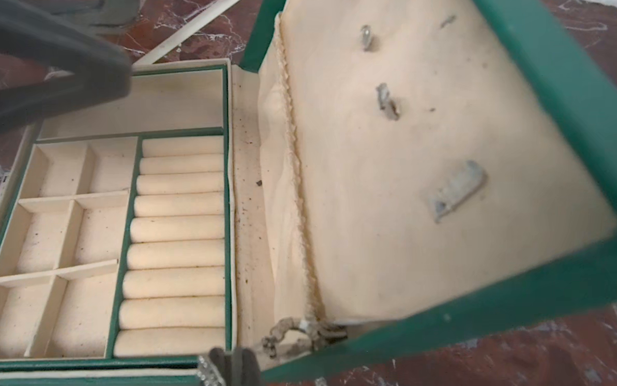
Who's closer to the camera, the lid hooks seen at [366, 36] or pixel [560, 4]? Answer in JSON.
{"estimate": "lid hooks seen at [366, 36]"}
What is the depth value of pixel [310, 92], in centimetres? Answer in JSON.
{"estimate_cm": 20.8}
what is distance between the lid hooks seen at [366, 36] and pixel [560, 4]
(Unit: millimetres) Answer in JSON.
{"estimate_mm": 412}
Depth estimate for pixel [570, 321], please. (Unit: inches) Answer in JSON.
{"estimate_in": 11.1}
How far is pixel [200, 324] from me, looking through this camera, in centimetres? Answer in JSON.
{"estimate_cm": 19.5}
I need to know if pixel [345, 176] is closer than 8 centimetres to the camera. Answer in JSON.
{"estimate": false}
